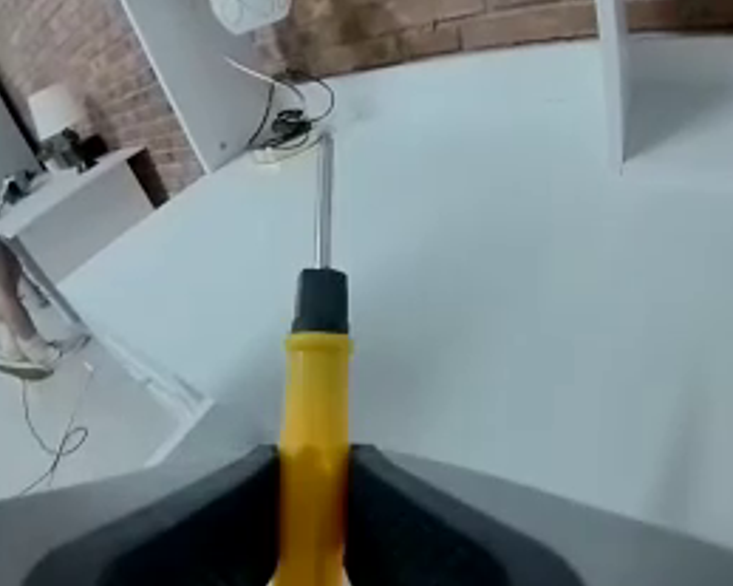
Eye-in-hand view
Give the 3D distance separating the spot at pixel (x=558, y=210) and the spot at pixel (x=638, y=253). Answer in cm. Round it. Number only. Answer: 9
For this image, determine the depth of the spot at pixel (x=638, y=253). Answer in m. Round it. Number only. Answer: 0.32
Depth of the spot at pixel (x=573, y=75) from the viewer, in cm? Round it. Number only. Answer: 54
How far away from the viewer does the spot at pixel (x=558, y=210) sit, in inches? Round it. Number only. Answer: 15
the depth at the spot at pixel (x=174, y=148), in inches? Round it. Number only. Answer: 55
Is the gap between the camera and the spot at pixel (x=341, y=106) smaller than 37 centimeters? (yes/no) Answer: no
